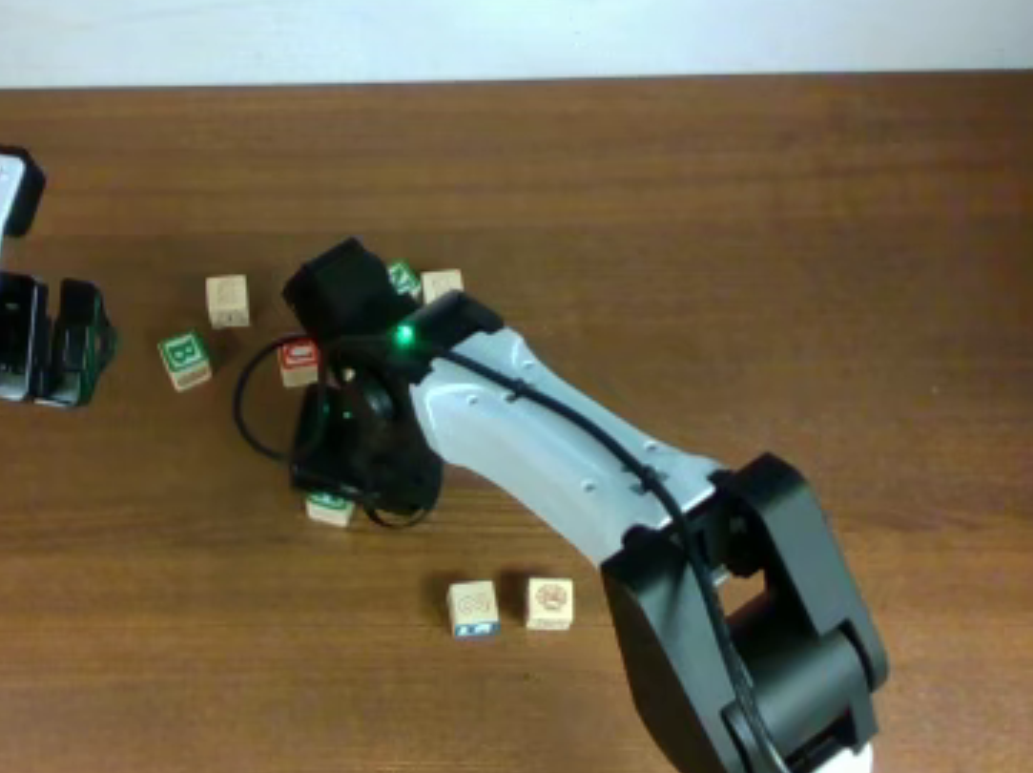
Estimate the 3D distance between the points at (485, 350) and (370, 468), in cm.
18.0
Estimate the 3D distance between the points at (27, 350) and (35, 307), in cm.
2.2
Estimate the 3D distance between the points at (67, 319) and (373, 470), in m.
0.227
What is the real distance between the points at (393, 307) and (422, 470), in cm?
14.8
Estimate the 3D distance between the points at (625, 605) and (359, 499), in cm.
35.3
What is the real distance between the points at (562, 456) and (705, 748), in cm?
14.2
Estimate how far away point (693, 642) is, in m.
0.526
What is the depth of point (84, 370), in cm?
68.8
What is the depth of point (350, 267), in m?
0.759
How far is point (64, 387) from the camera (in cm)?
69.0
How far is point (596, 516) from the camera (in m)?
0.566
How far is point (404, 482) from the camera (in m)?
0.863
